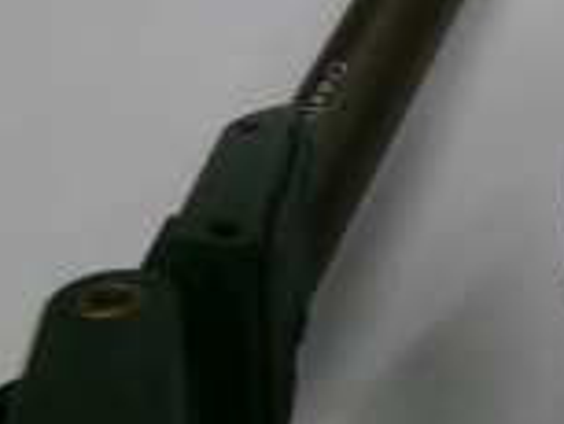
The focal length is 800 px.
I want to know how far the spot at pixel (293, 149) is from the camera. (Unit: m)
About 0.095 metres from the camera.
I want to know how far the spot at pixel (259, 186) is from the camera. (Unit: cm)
Its depth is about 8.6 centimetres.
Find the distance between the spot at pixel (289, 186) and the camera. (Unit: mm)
That's 89 millimetres.
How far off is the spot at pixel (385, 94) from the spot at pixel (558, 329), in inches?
Around 1.9 inches.
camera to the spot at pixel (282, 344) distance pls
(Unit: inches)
Its depth is about 3.4 inches.
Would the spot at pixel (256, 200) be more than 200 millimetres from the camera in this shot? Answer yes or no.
no
